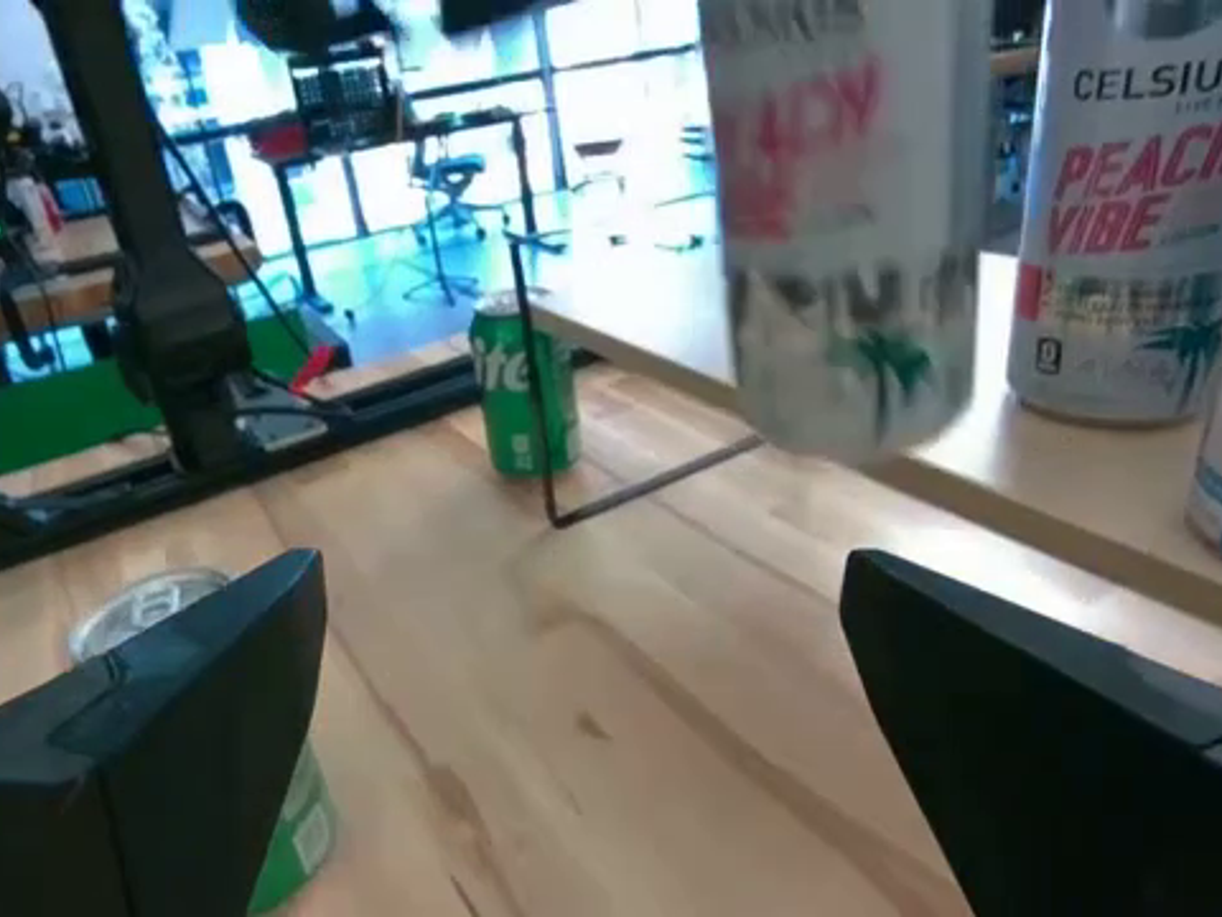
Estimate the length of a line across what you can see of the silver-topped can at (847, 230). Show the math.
Real size: about 5.5 cm
Endpoints: (724, 230), (981, 230)
Size in the image = 981 - 724 = 257 px
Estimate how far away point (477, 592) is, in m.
0.468
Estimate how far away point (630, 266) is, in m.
0.482
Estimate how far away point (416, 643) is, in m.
0.436
